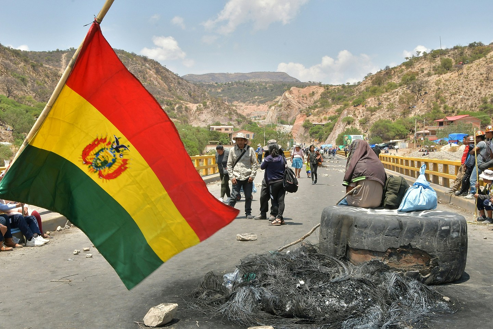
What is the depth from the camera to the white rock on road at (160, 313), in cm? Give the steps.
Opposite edges: (143, 321), (177, 306)
Real span across the view ≈ 32.2 cm
Apparent span = √((177 - 143)² + (321 - 306)²) = 37 px
Focal length ≈ 410 px
Depth = focal length × real span / apparent span = 410 × 32.2 / 37 = 356.8 cm
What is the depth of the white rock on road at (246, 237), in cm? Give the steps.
Opposite edges: (236, 237), (257, 237)
Real span across the view ≈ 35.8 cm
Apparent span = 257 - 236 = 21 px
Depth = focal length × real span / apparent span = 410 × 35.8 / 21 = 699.0 cm
